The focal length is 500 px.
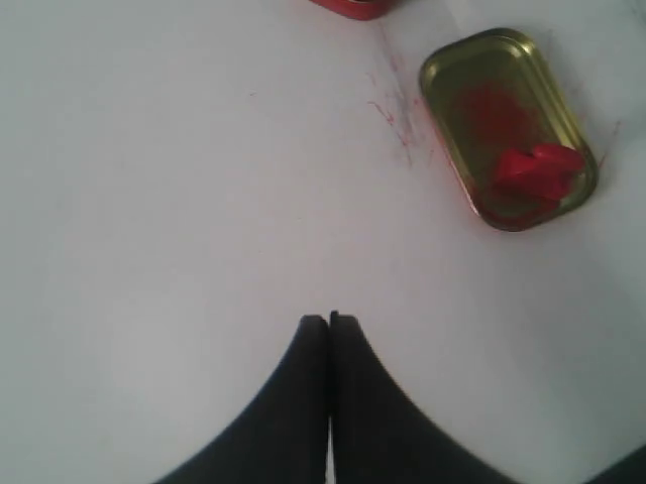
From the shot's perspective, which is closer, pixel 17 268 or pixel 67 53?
pixel 17 268

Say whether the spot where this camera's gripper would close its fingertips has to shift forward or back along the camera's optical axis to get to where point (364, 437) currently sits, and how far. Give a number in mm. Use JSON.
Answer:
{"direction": "back", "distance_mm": 50}

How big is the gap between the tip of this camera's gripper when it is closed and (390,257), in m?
0.20

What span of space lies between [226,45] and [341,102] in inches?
3.61

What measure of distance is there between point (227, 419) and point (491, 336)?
0.17 metres

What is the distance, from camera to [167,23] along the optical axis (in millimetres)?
358

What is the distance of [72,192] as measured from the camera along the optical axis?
0.33 metres

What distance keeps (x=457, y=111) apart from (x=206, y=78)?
0.568 feet

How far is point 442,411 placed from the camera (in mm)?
297

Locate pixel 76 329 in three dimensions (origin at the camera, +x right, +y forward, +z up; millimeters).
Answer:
(-153, 313, -68)

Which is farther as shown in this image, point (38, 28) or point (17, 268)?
point (38, 28)

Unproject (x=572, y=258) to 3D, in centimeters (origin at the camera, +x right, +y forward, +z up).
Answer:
(15.7, 31.3, -2.4)

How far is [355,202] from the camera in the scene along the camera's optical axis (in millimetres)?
325

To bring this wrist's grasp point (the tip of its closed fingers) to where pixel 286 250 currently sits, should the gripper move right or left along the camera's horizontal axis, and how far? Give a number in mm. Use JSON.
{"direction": "left", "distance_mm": 24}

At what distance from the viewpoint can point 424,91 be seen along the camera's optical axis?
333mm

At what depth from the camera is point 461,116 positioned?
0.33m

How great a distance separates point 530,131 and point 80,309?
12.21 inches

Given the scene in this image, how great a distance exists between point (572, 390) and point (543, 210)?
109mm

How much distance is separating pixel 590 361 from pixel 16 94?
1.362ft

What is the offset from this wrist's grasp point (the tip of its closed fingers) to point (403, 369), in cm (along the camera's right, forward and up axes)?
(4.8, 18.2, -5.9)

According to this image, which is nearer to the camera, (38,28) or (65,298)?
(65,298)

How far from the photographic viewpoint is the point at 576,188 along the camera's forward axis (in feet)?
1.04

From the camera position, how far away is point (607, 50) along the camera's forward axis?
336 mm

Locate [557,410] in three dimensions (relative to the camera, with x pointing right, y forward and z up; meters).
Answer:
(0.139, 0.296, -0.113)

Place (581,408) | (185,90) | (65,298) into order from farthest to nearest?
(185,90), (65,298), (581,408)

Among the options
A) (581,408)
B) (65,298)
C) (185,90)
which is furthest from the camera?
(185,90)

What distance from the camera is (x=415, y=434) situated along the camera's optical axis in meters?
0.07
